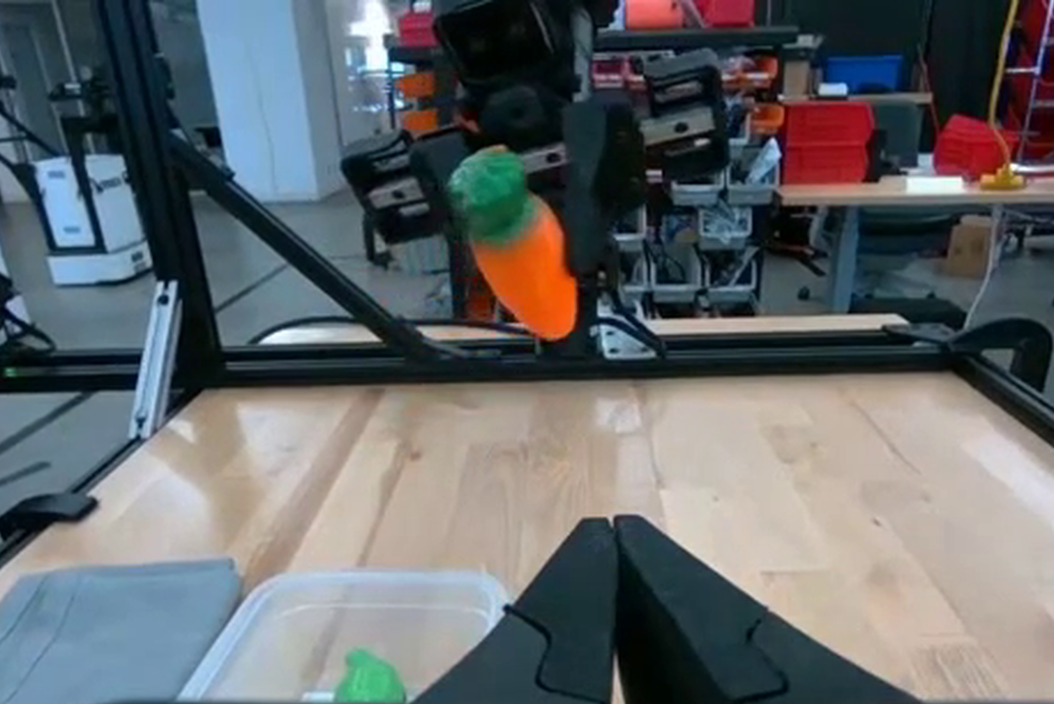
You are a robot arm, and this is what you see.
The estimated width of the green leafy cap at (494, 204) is 2.6 cm.
